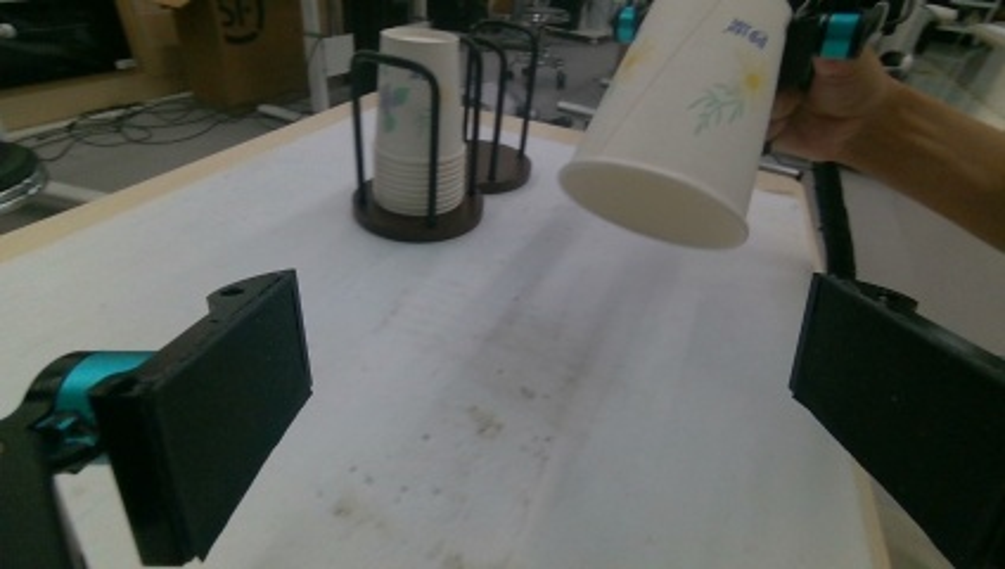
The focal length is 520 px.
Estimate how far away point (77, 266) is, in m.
0.328
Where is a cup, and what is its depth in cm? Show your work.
Location: (660, 171)
Edges: (604, 97), (765, 128)
Size in pixels = √((765 - 604)² + (128 - 97)²) = 164 px
Real size ≈ 5.6 cm
Distance from the camera = focal length · real size / size in pixels = 520 · 5.6 / 164 = 17.8 cm
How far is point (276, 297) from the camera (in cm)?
8.7
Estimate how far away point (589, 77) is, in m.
3.378
